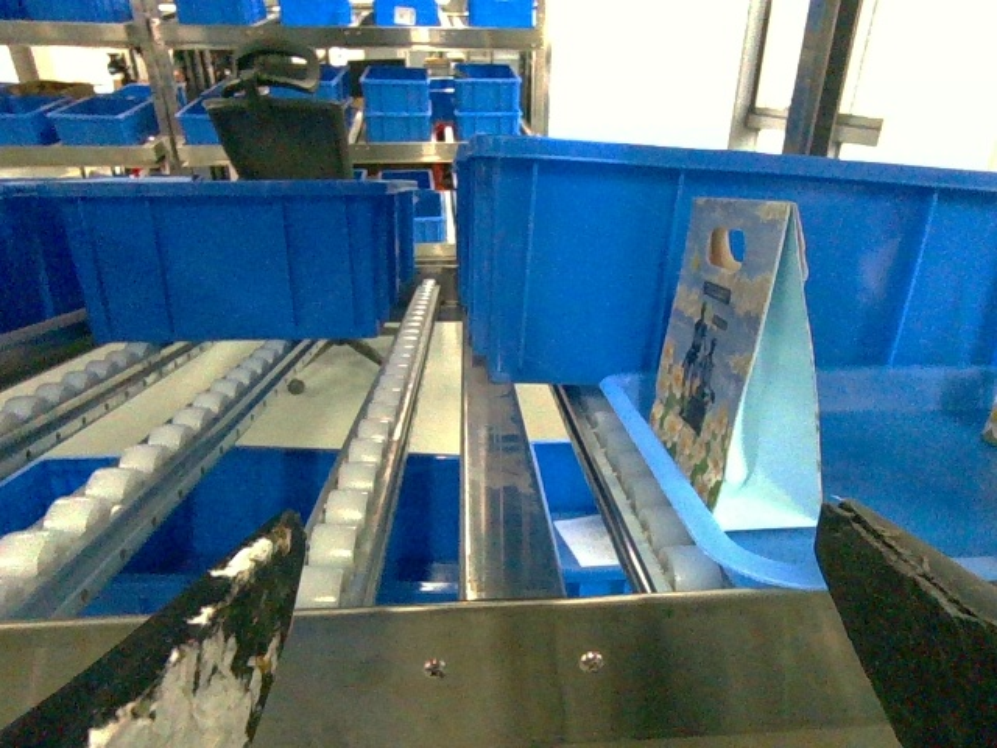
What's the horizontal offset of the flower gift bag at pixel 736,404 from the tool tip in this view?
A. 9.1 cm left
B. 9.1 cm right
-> B. 9.1 cm right
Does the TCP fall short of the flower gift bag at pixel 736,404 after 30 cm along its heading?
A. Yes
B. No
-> B. No
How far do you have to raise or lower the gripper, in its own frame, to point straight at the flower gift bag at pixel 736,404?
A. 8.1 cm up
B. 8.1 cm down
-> B. 8.1 cm down
